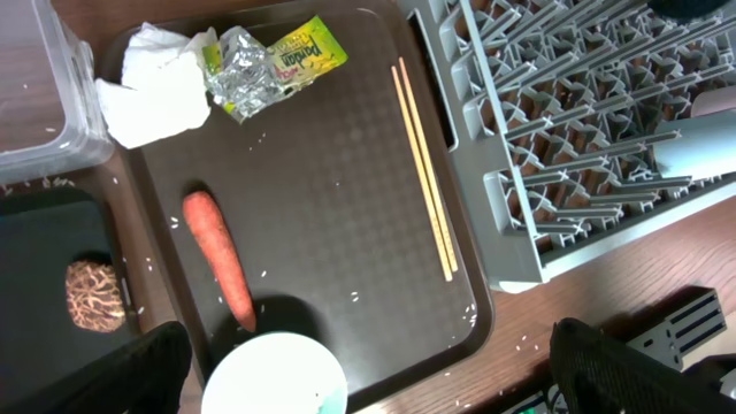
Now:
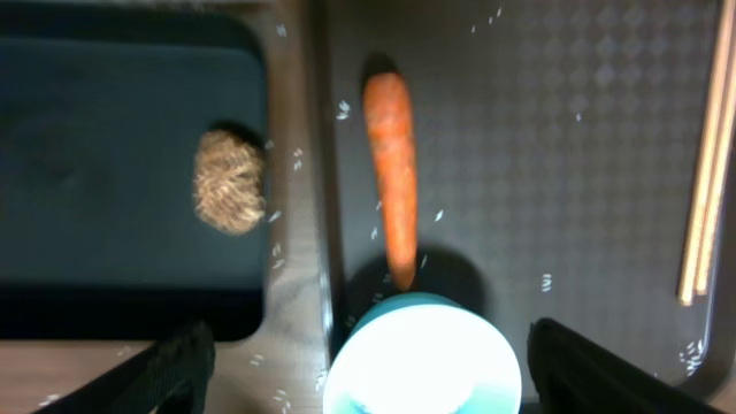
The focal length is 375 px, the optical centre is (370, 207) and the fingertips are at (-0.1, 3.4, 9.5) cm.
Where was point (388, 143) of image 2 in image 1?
[206, 236]
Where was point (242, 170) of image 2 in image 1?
[102, 285]
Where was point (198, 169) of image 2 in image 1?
[70, 291]
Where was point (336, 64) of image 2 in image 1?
[160, 194]
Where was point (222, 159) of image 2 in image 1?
[85, 280]
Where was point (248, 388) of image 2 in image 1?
out of view
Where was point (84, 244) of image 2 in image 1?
out of view
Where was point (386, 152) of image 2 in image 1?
[206, 242]
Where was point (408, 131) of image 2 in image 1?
[219, 225]
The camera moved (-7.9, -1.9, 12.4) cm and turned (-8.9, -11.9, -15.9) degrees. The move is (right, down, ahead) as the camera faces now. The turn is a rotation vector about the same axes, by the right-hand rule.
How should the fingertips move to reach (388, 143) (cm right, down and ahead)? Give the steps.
Match in image 1: (206, 236)
Lens distortion: small
Corrected for the turn = (206, 236) rotated by (8.9, 11.9, 15.9) degrees = (297, 145)
Disparity in x = 297 − 388 = -91 px
Pixels from centre = 297 − 370 = -73 px
Depth = (focal length × move right − pixels from centre × move ahead) / disparity = (375 × (-7.9) − (-73) × 12.4) / (-91) = (-2962.5 − (-905.2)) / (-91) = -2057.3 / (-91) = 22.6 cm
Right of the camera = (x − centre x) × depth / focal length = (388 − 370) × 22.6 / 375 = 1.1 cm
Down from the camera = (y − centre y) × depth / focal length = (143 − 207) × 22.6 / 375 = -3.9 cm
Offset = (right, down, depth) − fingertips = (1.1, -3.9, 22.6) − (-0.1, 3.4, 9.5) = (1.2, -7.3, 13.1) cm
Between the fingers? no
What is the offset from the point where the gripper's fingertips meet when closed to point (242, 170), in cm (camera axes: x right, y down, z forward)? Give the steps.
Match in image 1: (102, 285)
Lens distortion: small, but the parallax is too slight for a reliable depth
Depth by eye ≈ 21.9 cm
Right of the camera = (x − centre x) × depth / focal length = (242 − 370) × 21.9 / 375 = -7.5 cm
Down from the camera = (y − centre y) × depth / focal length = (170 − 207) × 21.9 / 375 = -2.2 cm
Offset = (right, down, depth) − fingertips = (-7.5, -2.2, 21.9) − (-0.1, 3.4, 9.5) = (-7.4, -5.6, 12.4) cm
Between the fingers? no
